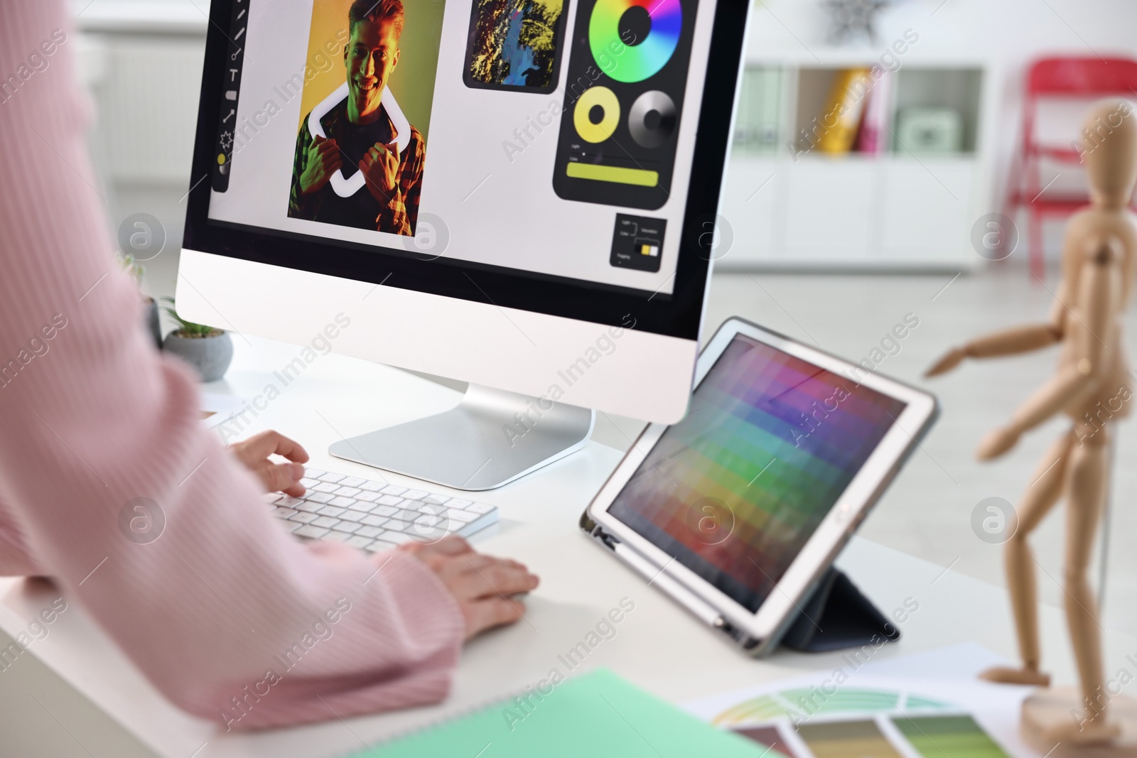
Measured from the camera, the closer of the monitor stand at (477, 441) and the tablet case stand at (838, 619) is the tablet case stand.
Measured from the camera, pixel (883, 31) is 4.690m away.
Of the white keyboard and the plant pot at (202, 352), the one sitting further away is the plant pot.
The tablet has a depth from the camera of 0.974m.
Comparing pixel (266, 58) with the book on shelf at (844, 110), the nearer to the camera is pixel (266, 58).
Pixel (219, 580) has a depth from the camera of 0.817m.
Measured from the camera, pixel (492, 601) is 0.954m away.
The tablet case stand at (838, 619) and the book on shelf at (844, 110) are 3.761m apart.
